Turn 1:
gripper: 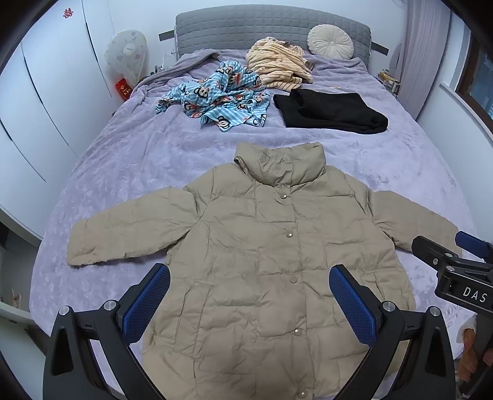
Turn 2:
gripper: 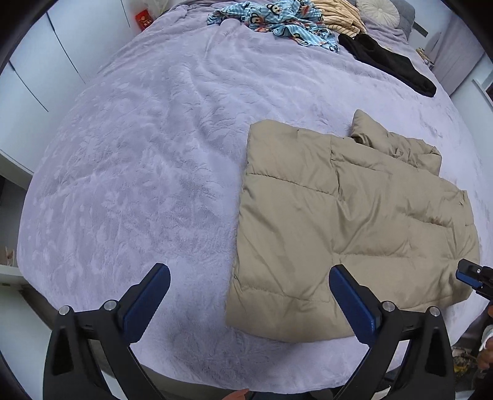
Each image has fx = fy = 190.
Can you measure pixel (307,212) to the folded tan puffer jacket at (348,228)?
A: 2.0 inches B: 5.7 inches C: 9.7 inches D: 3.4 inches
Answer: A
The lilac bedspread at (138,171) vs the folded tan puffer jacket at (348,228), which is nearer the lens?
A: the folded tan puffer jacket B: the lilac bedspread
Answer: A
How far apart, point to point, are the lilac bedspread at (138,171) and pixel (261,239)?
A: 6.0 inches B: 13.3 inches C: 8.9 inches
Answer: C
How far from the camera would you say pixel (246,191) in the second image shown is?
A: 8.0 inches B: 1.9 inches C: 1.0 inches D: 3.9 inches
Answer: A
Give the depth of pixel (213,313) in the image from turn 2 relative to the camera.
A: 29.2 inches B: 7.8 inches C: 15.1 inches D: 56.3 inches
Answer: B
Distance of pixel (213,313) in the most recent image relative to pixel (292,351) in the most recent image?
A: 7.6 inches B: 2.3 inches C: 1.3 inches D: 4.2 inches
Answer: D
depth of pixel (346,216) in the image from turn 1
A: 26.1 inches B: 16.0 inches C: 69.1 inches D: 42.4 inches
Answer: B
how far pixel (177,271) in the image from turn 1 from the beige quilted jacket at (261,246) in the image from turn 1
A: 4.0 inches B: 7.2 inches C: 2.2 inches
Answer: B
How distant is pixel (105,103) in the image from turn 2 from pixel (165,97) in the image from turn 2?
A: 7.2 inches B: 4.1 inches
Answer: A
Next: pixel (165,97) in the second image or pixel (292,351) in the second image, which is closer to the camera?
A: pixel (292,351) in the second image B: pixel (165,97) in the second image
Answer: A
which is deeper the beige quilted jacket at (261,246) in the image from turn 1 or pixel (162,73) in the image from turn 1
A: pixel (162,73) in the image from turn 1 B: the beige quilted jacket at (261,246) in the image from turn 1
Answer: A
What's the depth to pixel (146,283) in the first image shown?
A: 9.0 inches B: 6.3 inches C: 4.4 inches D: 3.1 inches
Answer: D
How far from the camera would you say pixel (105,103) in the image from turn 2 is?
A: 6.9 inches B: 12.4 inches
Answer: B
